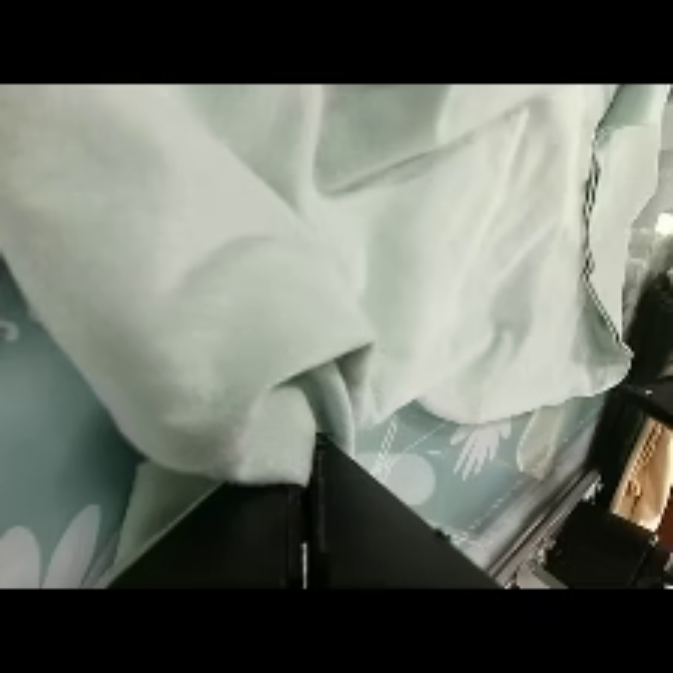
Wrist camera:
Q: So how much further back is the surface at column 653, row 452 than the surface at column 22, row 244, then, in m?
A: 0.568
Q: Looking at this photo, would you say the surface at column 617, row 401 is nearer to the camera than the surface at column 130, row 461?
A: No
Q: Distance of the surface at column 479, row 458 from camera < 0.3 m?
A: No
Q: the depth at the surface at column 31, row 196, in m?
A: 0.138
